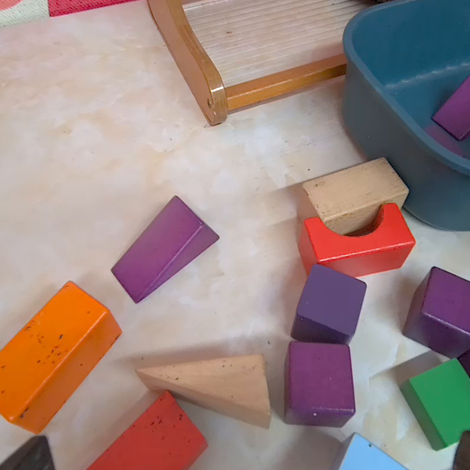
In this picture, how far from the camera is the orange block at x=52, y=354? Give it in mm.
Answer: 185 mm, roughly.
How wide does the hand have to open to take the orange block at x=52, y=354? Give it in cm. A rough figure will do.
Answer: 4 cm wide.
